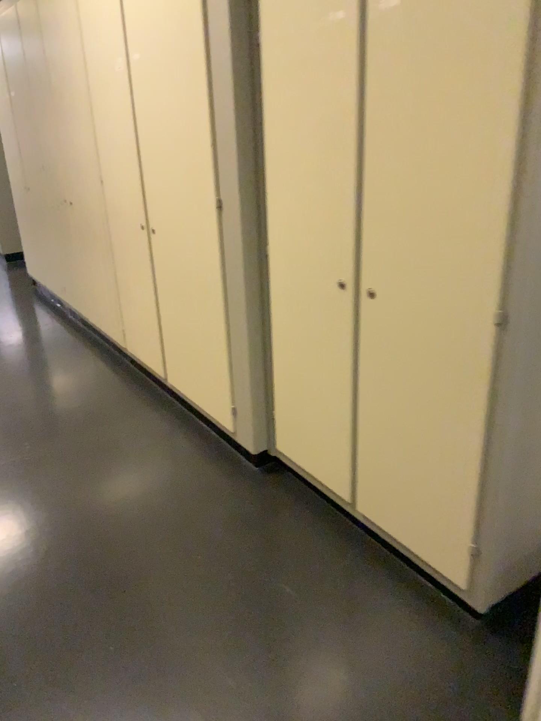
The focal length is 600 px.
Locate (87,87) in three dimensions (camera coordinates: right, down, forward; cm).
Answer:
(-94, -137, 310)

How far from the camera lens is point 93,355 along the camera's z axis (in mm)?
3984

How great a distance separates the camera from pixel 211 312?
2.54 metres

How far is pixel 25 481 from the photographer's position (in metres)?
2.59

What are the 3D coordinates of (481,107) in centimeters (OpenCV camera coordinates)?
(47, -55, 133)

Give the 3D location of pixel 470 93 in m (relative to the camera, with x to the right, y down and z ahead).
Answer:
(0.45, -0.58, 1.34)

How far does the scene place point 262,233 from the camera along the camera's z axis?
2.18m

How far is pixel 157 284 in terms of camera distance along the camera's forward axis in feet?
9.83

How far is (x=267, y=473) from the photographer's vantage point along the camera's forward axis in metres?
2.58

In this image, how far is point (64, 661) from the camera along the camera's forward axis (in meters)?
1.73

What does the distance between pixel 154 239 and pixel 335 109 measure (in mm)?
1390

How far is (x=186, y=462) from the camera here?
2.69 meters

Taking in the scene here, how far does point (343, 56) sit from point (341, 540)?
158 cm

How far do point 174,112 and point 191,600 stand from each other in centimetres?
182

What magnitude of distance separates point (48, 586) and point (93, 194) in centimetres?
233

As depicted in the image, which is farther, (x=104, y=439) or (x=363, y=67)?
(x=104, y=439)

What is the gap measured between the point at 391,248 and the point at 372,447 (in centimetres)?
67

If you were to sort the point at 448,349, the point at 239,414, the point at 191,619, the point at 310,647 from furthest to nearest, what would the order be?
the point at 239,414
the point at 191,619
the point at 310,647
the point at 448,349

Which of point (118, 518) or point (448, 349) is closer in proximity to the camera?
point (448, 349)

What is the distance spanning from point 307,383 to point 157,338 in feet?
4.02

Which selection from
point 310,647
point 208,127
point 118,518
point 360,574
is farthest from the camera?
point 118,518

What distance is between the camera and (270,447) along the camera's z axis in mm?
2525

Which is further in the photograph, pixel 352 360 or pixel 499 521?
pixel 352 360
